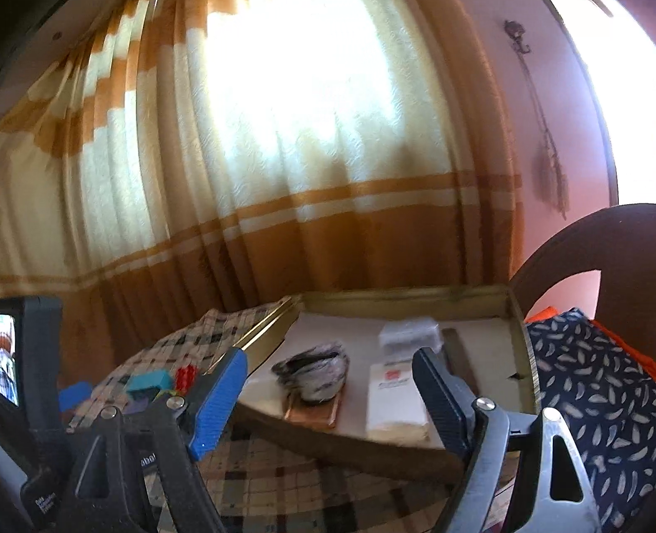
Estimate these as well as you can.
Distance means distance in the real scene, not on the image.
how far away is the point at 388,85 from the point at 407,304 50.4 centimetres
Say whether the point at 457,132 is located less than 20 centimetres from the camera that shot this. No
What depth would a depth sensor at the camera report for the point at 377,68? 45.9 centimetres
camera to the point at 388,85 longer than camera to the point at 454,342? Yes
